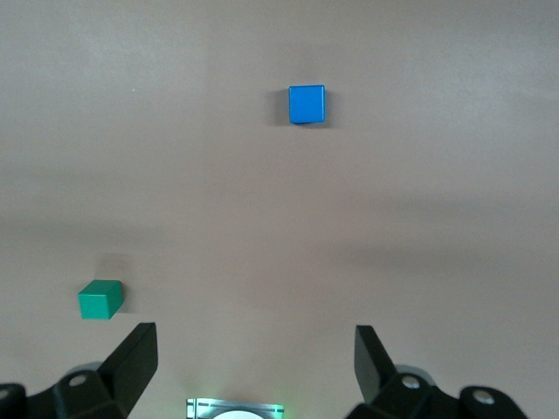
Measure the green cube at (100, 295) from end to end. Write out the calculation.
Physical span ≈ 6.6 cm
Endpoints: (99, 318), (101, 280)
Span in pixels = √((101 − 99)² + (318 − 280)²) = 38 px
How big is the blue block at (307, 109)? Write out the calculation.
Physical span ≈ 5.0 cm
Endpoints: (306, 86), (308, 123)
Span in pixels = √((308 − 306)² + (123 − 86)²) = 37 px
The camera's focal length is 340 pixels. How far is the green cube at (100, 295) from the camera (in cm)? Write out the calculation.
Depth = focal length × physical span ÷ span in pixels = 340 × 6.6 ÷ 38 = 59.1 cm
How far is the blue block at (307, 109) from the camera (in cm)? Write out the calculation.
Depth = focal length × physical span ÷ span in pixels = 340 × 5.0 ÷ 37 = 45.9 cm
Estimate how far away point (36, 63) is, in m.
0.500
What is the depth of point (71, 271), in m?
0.598
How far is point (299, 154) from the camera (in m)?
0.538
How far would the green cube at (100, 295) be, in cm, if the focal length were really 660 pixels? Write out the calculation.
Depth = focal length × physical span ÷ span in pixels = 660 × 6.6 ÷ 38 = 114.6 cm
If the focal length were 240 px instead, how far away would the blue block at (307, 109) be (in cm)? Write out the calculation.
Depth = focal length × physical span ÷ span in pixels = 240 × 5.0 ÷ 37 = 32.4 cm
